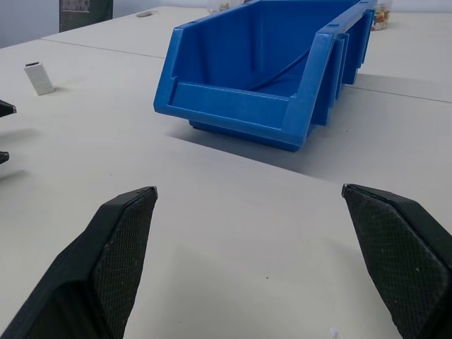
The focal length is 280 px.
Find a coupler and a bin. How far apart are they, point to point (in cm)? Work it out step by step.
Coupler: at (39, 78), depth ~ 33.1 cm
Bin: at (272, 66), depth ~ 30.7 cm
Difference across the image ~ 27.5 cm
Depth difference = 33.1 - 30.7 = 2.4 cm
Distance = sqrt(difference across the image**2 + depth difference**2) = sqrt(27.5**2 + 2.4**2) = 27.6 cm
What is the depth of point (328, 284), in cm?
12.0
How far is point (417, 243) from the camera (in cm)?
6.4
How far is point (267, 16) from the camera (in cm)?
28.6
